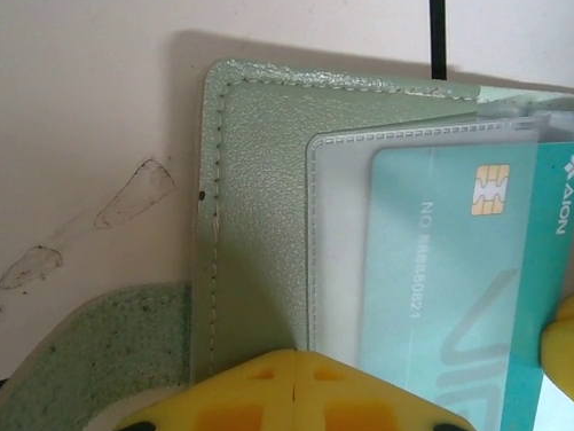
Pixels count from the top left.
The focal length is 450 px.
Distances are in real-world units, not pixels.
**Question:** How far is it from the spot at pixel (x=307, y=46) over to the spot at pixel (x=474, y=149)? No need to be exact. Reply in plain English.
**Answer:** Going straight from the spot at pixel (x=307, y=46) to the spot at pixel (x=474, y=149) covers 0.04 m.

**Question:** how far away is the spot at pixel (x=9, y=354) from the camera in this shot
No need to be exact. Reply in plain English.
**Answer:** The camera is separated from the spot at pixel (x=9, y=354) by 0.08 m.

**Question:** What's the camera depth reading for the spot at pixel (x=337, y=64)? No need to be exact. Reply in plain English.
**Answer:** Seen from the camera, the spot at pixel (x=337, y=64) lies at a depth of 0.09 m.

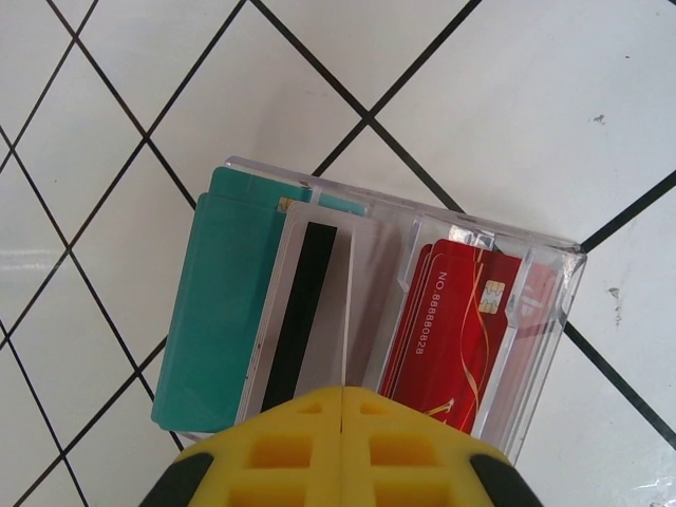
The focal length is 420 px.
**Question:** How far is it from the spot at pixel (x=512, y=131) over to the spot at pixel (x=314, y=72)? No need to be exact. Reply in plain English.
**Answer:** Going straight from the spot at pixel (x=512, y=131) to the spot at pixel (x=314, y=72) covers 0.10 m.

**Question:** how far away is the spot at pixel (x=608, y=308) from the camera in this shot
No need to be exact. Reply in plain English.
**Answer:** The camera is separated from the spot at pixel (x=608, y=308) by 0.15 m.

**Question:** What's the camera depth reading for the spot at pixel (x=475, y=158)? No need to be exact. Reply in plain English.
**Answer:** Seen from the camera, the spot at pixel (x=475, y=158) lies at a depth of 0.17 m.

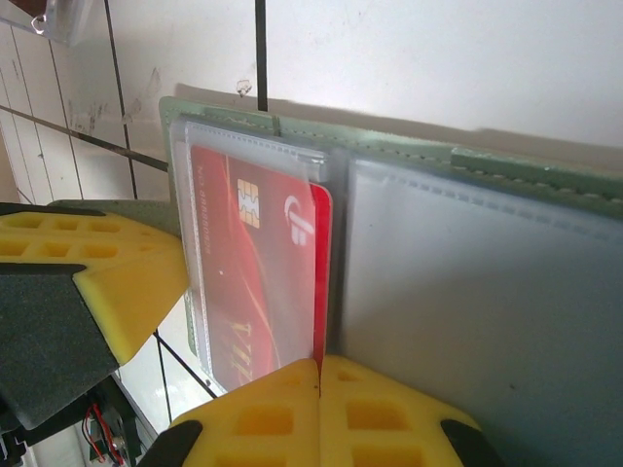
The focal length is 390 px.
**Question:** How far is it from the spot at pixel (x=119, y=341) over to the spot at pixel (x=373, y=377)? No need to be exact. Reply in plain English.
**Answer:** Going straight from the spot at pixel (x=119, y=341) to the spot at pixel (x=373, y=377) covers 0.08 m.

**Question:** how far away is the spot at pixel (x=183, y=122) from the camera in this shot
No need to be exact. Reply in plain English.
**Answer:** The camera is separated from the spot at pixel (x=183, y=122) by 0.11 m.

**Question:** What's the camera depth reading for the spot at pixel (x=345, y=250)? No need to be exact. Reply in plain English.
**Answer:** Seen from the camera, the spot at pixel (x=345, y=250) lies at a depth of 0.08 m.

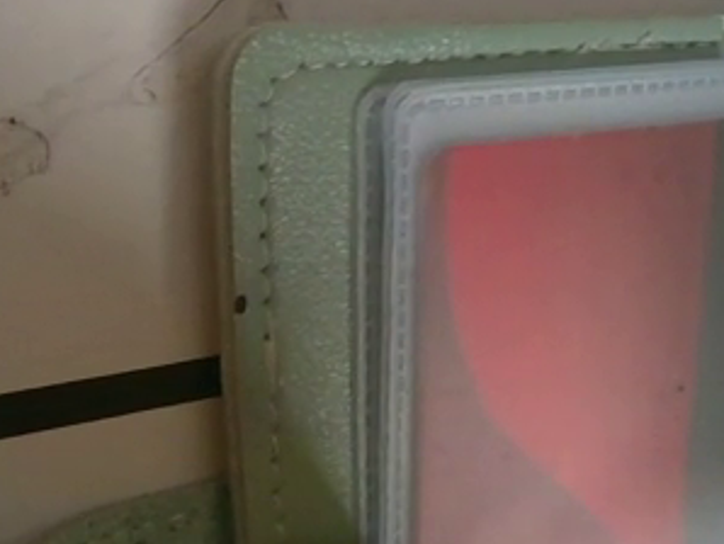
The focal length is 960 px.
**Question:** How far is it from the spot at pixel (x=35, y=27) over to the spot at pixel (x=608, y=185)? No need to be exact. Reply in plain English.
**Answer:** Going straight from the spot at pixel (x=35, y=27) to the spot at pixel (x=608, y=185) covers 0.06 m.

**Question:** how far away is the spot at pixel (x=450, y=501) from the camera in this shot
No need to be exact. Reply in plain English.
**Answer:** The camera is separated from the spot at pixel (x=450, y=501) by 0.10 m.

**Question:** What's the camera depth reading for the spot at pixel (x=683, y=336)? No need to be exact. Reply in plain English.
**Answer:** Seen from the camera, the spot at pixel (x=683, y=336) lies at a depth of 0.11 m.

